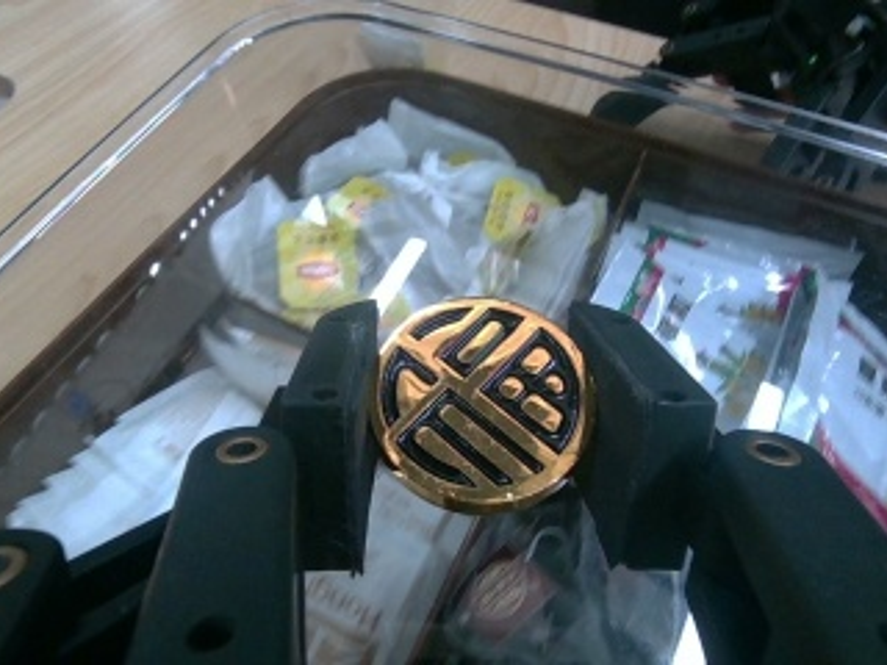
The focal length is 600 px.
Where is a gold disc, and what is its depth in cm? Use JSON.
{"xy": [483, 408], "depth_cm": 9.4}
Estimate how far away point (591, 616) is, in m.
0.144
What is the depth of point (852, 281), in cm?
21.5
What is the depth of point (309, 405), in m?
0.075
